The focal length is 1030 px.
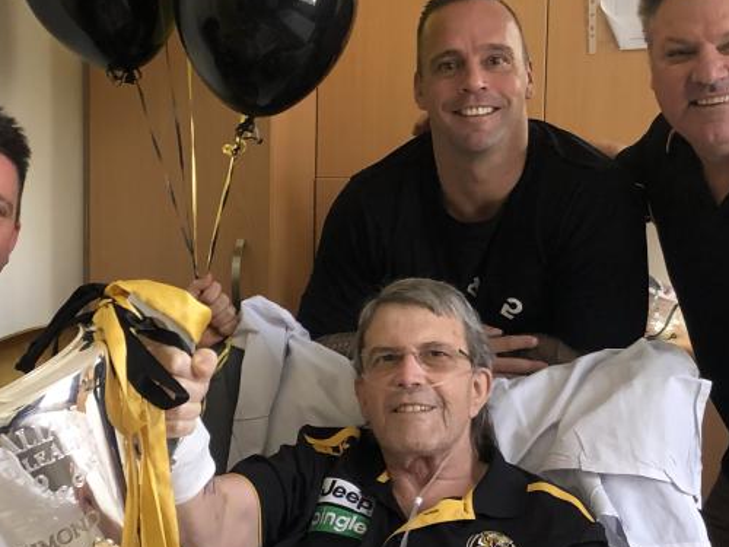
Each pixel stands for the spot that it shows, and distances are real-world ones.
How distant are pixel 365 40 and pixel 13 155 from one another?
1.17 m

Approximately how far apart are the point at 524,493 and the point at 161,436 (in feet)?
2.24

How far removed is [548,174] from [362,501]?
796 mm

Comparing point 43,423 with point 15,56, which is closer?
point 43,423

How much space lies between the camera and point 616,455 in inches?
63.7

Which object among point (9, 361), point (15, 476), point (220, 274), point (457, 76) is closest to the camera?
point (15, 476)

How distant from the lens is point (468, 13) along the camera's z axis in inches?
79.0

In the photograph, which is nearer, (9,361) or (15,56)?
(9,361)

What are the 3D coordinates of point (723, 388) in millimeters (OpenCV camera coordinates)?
(675, 217, 1932)

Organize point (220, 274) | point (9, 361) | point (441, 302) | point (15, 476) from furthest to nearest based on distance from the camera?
point (220, 274), point (441, 302), point (9, 361), point (15, 476)

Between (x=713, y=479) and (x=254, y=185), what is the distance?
1.31 meters

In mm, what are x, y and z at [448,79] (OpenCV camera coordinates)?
(161, -373, 2001)

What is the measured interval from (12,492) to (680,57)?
1.33m

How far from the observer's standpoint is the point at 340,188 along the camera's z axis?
2.66 m

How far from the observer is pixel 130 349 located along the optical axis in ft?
3.33

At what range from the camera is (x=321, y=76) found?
6.32 ft

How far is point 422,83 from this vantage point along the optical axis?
2.07 meters

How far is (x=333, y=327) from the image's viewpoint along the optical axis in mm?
2054

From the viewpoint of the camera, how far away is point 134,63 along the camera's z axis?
205 cm

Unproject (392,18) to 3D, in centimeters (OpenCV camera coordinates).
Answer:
(7, -63, 259)

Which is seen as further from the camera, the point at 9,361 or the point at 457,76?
the point at 457,76

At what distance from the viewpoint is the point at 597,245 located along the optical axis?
6.30ft

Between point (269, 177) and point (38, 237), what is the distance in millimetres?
561
